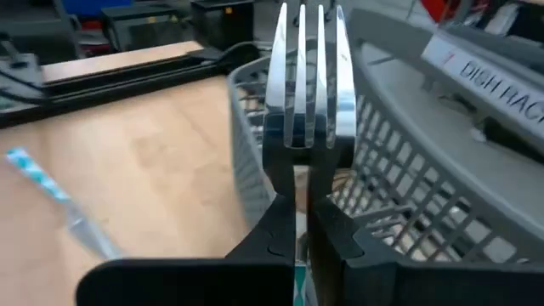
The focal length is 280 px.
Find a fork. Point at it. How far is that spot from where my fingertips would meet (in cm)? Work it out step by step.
Where the fingertips would meet: pixel (299, 201), depth ≈ 10.9 cm
Fork: pixel (308, 133), depth ≈ 8.6 cm
Forward = object depth − fingertip depth = 8.6 − 10.9 = -2.3 cm
Right of the fingertips ≈ 0.1 cm
Down from the fingertips ≈ -2.5 cm
Distance = √(forward² + right² + down²) = √((-2.3)² + 0.1² + (-2.5)²) = 3.4 cm
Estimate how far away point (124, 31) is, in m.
1.82
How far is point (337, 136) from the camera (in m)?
0.09
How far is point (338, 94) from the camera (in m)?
0.09
